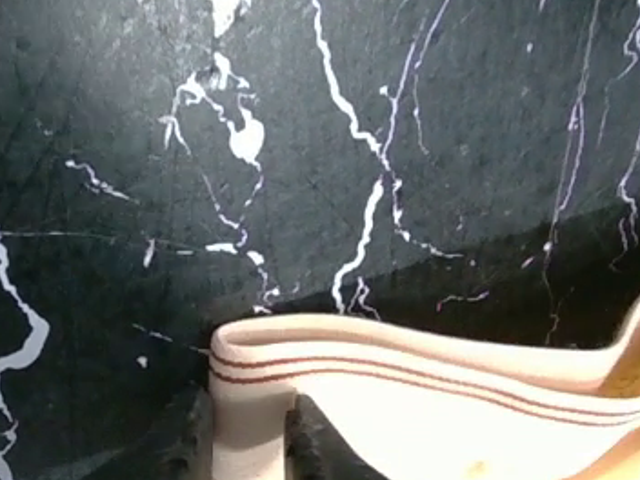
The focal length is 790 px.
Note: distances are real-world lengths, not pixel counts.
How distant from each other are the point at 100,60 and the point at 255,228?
3.9 centimetres

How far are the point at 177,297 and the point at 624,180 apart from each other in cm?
10.1

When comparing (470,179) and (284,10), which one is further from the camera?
(470,179)

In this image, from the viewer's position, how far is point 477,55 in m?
0.137

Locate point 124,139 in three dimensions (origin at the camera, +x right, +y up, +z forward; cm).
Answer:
(-2.8, 1.4, 11.3)

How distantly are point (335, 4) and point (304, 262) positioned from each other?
0.148 feet

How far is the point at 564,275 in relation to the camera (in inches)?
7.15

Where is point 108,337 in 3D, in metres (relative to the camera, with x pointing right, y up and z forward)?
(-0.036, -0.016, 0.129)

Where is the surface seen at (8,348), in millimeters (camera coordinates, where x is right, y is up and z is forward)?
(-50, -17, 120)

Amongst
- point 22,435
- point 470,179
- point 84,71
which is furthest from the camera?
point 470,179

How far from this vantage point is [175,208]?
123 mm

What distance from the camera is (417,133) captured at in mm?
139

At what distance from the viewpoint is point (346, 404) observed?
0.153 meters

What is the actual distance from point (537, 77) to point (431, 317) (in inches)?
2.04

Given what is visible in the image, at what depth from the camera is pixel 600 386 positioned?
0.612 ft

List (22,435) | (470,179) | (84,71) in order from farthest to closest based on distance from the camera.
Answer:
(470,179) → (22,435) → (84,71)

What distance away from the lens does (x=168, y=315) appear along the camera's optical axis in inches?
5.22

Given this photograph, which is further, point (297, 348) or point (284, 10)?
point (297, 348)

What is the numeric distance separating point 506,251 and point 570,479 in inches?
2.86

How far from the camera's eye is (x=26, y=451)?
13.2cm

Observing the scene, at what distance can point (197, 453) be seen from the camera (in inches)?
4.35

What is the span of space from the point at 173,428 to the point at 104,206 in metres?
0.035

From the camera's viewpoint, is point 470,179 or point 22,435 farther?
point 470,179
